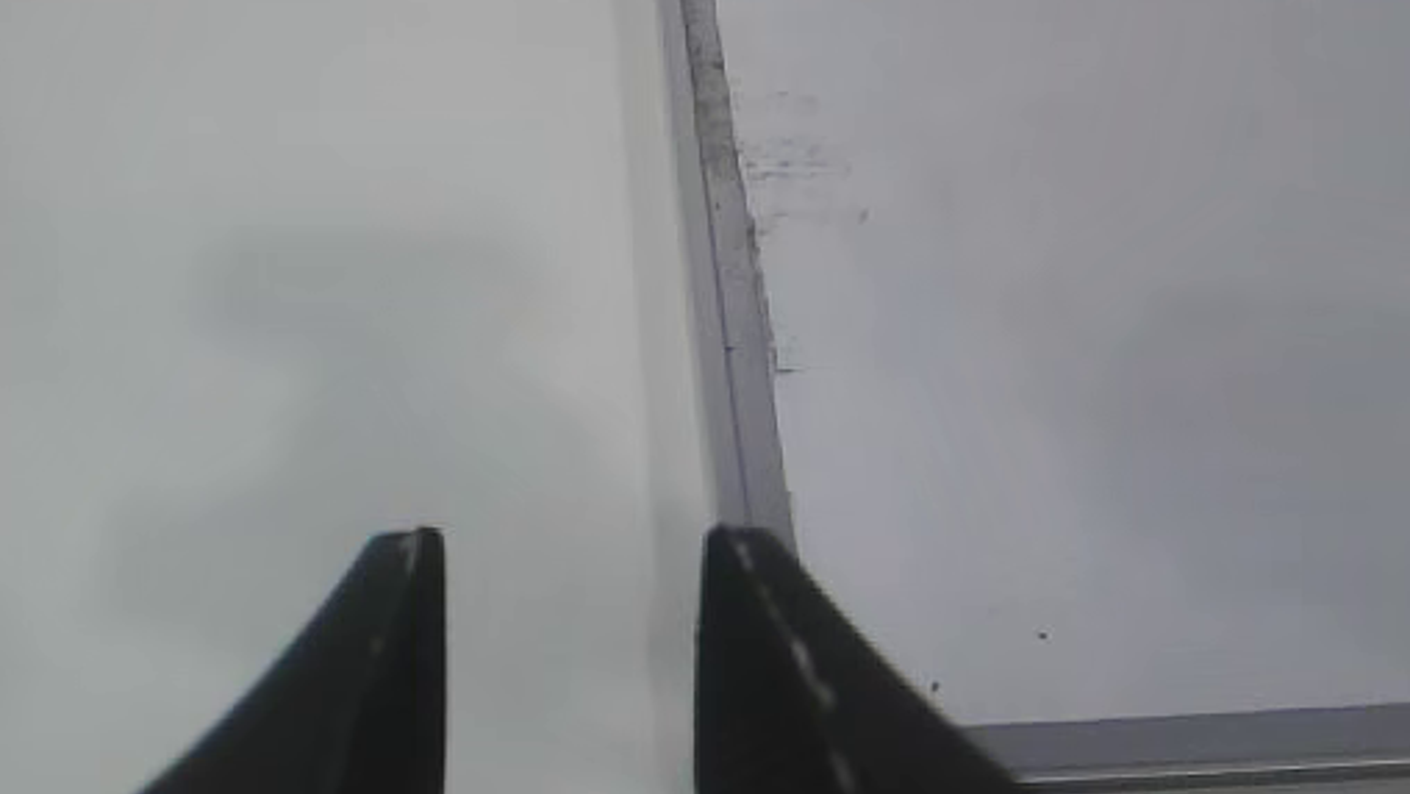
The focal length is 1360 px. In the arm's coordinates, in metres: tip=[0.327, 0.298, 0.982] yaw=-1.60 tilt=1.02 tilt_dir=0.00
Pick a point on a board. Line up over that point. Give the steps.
Board: pixel (1045, 204)
Going straight down, the gripper lands: below the picture
Error right in the picture ≈ 0.132 m
Error up in the picture ≈ 0.209 m
Picture right, in the arm's axes = (cos(yaw), sin(yaw)) = (cos(-1.60), sin(-1.60)) = (-0.029, -1.000)
Picture up, in the arm's axes = (-sin(yaw), cos(yaw)) = (1.000, -0.029)
Move = error right · picture right + error up · picture up = 0.132 · (-0.029, -1.000) + 0.209 · (1.000, -0.029) = (0.205, -0.138) m
Goal = tip + move = (0.327, 0.298) + (0.205, -0.138) = (0.532, 0.160) m
Length of the move = √(0.205² + (-0.138)²) = 0.247 m
Lined up before moving (within 0.02 m)? 0.247 ≥ 0.02, so no
